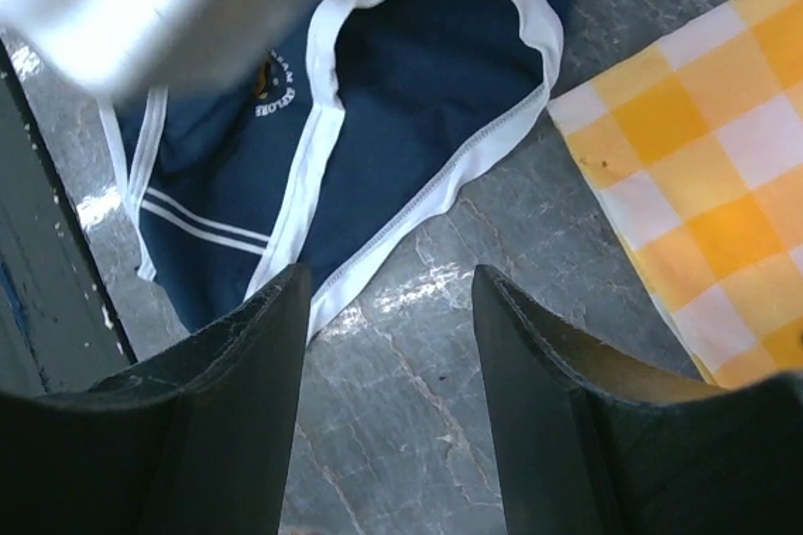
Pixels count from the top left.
Q1. what's the side-to-side gap from the fingers to the navy fabric seen at [436, 64]
Measure in millimeters.
A1. 19 mm to the right.

